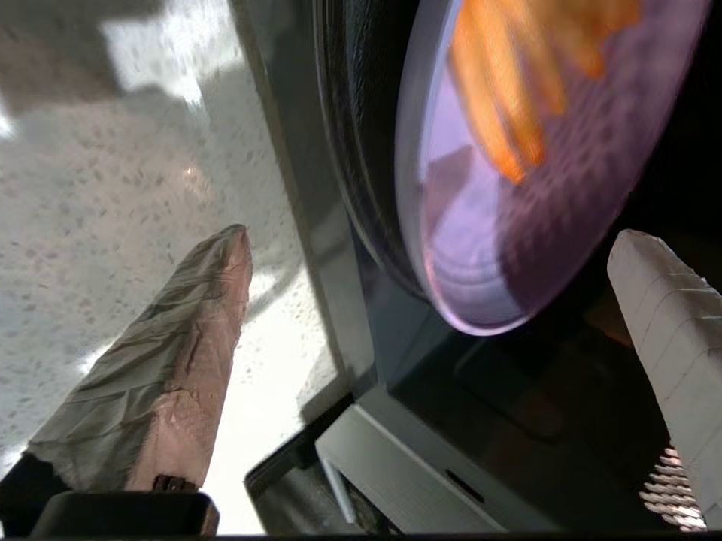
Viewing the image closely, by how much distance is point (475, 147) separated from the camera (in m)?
0.174

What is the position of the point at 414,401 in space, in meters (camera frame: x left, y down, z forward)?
(-0.026, 0.064, 0.236)

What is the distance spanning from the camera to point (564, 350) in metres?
0.236

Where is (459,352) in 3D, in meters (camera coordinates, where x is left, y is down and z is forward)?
(-0.050, 0.042, 0.248)

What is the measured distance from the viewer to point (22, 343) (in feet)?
0.545

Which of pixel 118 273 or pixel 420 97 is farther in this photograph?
pixel 118 273

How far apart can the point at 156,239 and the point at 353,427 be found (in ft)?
0.495

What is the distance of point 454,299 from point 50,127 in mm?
137

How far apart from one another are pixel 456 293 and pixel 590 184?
0.112m

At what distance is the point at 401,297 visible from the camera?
0.213m

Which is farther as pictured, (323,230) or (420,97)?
(323,230)

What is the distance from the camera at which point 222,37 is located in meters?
0.165

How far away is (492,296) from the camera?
20.9cm

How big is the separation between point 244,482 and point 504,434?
161 mm

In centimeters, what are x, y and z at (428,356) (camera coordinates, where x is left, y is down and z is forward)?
(-3.4, 4.4, 24.7)

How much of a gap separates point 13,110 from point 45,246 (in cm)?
4.1

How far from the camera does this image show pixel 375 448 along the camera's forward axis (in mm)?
261

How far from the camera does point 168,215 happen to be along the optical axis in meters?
0.182

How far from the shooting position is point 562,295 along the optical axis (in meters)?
0.257

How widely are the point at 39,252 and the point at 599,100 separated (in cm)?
23.2
